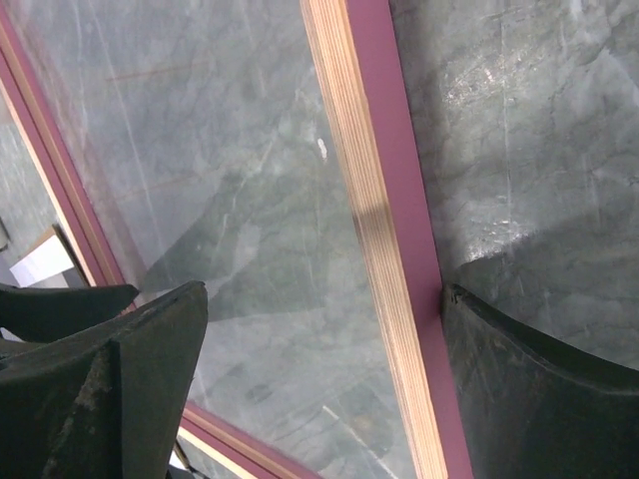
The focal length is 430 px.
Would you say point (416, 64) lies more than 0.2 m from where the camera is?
No
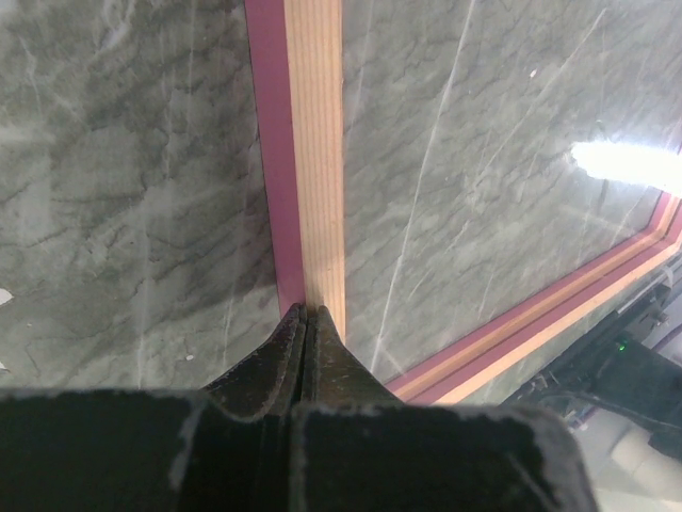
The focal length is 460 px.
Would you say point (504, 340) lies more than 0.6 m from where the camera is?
No
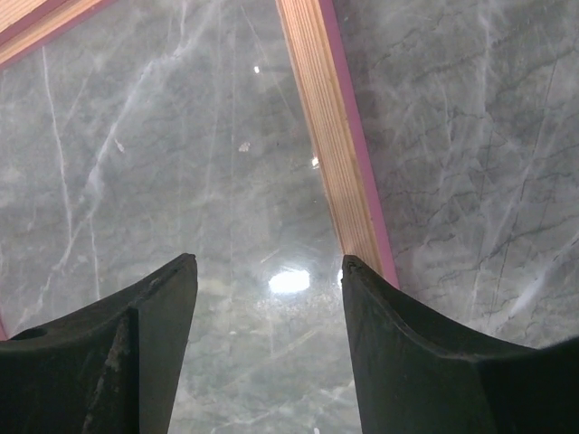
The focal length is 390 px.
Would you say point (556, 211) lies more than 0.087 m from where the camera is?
Yes
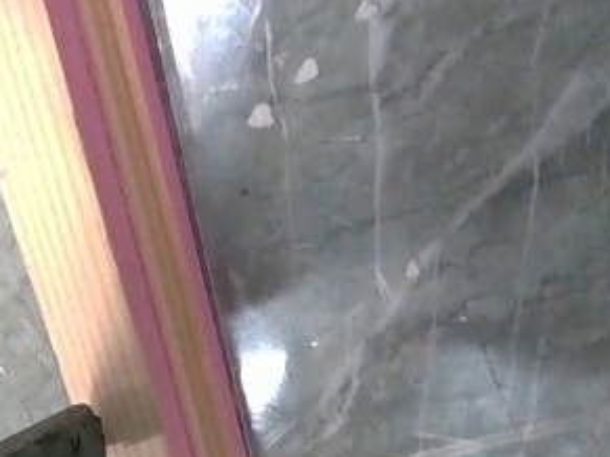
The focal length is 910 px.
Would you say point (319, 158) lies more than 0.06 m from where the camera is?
Yes
